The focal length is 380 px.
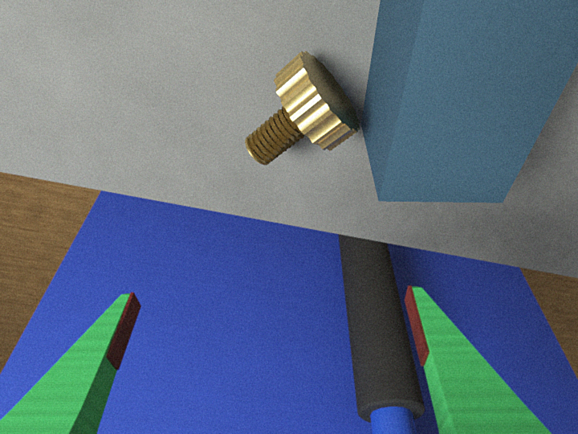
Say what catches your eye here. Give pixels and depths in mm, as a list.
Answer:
- bolt (307, 108): 175 mm
- block (462, 93): 144 mm

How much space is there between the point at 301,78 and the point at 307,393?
1.682ft

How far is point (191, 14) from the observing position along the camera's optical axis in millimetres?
190

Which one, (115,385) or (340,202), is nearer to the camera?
(340,202)

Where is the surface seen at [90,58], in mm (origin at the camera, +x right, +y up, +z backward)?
(-106, 85, -206)

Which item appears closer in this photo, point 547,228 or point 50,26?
point 50,26

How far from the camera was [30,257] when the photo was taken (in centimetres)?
158.0

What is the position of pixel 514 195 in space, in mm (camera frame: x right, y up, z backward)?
(158, 15, -271)

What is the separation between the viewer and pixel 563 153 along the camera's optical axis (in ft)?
0.80

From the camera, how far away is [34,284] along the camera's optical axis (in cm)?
171.5

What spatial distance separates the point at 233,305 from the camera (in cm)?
64.3

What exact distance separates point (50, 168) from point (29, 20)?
0.10m

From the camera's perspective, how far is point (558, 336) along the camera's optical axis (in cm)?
198.3

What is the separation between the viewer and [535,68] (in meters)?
0.14

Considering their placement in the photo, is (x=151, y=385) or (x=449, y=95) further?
(x=151, y=385)

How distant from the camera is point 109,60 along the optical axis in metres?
0.21

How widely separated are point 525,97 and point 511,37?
2.6 cm

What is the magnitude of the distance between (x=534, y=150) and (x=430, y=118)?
5.35 inches
